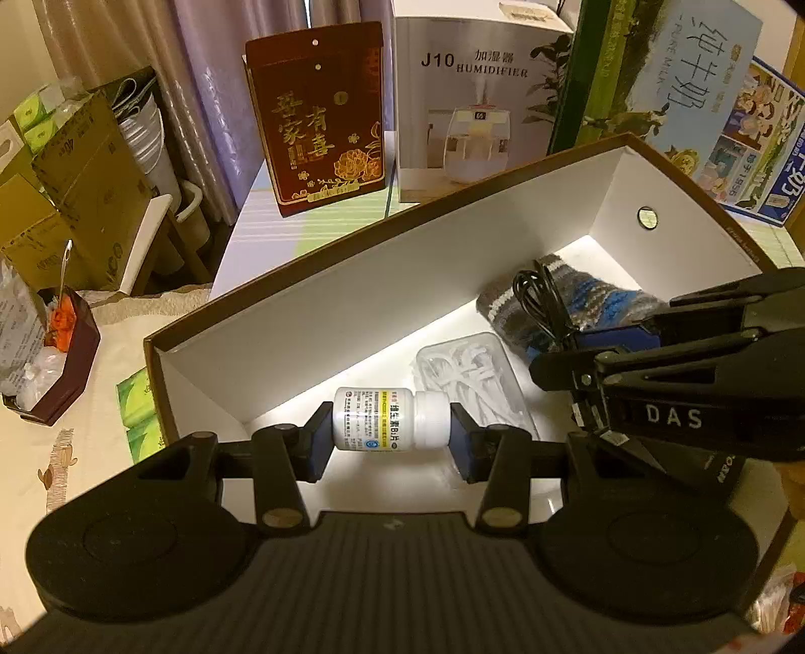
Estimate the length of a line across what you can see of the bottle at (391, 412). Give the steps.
Physical size ≈ 2.5 cm
Edge pixels: (391, 388), (391, 451)
Size in the image = 451 - 388 = 63 px
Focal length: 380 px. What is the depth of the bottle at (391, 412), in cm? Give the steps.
Distance = focal length · physical size / size in the image = 380 · 2.5 / 63 = 15.1 cm
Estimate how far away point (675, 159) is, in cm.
27.7
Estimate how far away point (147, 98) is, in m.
0.81
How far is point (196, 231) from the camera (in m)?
1.22
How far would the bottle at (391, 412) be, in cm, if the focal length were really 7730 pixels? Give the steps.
Distance = focal length · physical size / size in the image = 7730 · 2.5 / 63 = 306.7 cm
